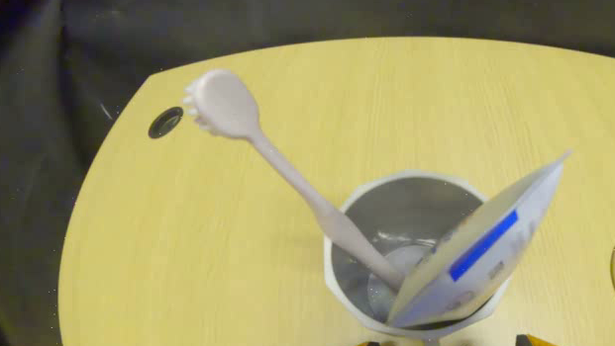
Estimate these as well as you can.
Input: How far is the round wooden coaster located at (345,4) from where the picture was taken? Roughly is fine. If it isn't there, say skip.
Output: skip
